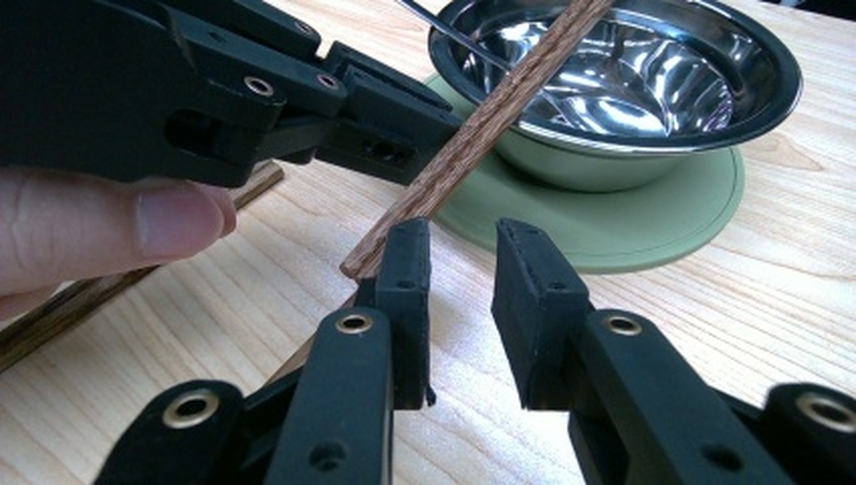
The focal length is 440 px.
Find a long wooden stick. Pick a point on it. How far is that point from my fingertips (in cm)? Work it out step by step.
Where the fingertips would meet: pixel (461, 267), depth ~ 11.2 cm
Long wooden stick: pixel (485, 114), depth ~ 12.4 cm
Ahead = object depth - fingertip depth = 12.4 - 11.2 = 1.2 cm
Right of the fingertips ~ 0.8 cm
Down from the fingertips ~ -4.3 cm
Straight-line distance = sqrt(ahead**2 + right**2 + down**2) = sqrt(1.2**2 + 0.8**2 + (-4.3)**2) = 4.5 cm
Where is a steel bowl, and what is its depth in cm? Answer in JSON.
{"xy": [649, 69], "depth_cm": 20.5}
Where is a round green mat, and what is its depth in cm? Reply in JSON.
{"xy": [628, 225], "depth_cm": 17.4}
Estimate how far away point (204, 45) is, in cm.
7.5
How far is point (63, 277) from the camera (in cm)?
8.2
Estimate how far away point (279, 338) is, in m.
0.150
